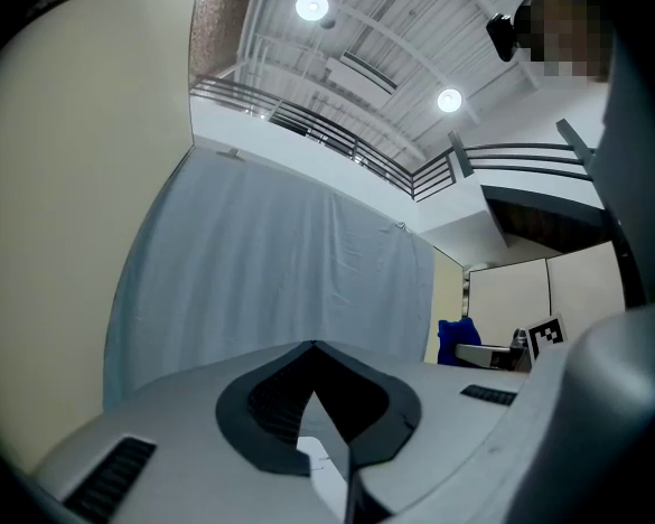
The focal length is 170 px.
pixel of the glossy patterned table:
no glossy patterned table visible
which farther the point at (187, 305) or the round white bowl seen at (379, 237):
not in the image
distant one of the point at (186, 171), the point at (170, 301):
point at (186, 171)
cloth position in the image:
(457, 338)
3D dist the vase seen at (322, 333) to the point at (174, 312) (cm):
not in frame
